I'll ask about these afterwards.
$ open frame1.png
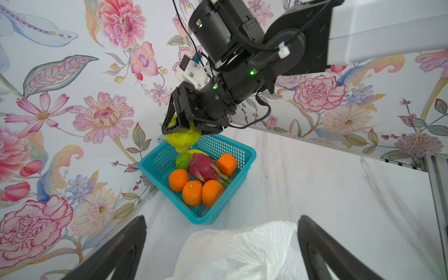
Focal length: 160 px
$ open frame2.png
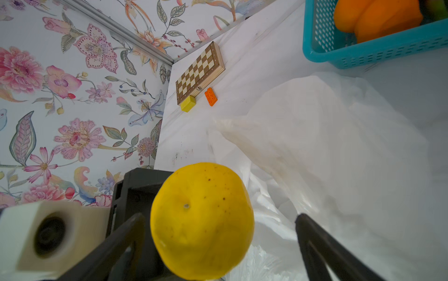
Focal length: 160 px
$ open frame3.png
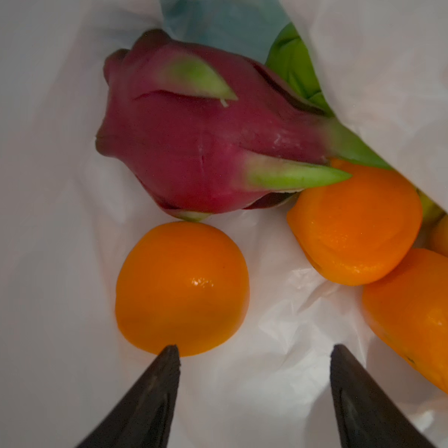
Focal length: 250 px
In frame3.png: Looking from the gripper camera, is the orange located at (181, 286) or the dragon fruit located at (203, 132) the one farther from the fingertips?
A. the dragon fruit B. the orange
A.
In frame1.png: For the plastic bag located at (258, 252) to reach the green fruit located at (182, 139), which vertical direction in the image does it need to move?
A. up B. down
A.
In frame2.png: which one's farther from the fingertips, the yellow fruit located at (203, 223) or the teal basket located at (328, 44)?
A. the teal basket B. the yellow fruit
A.
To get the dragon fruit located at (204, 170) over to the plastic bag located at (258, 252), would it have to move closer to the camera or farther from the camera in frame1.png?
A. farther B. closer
B.
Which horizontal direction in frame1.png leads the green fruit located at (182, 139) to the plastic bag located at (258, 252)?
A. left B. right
B.
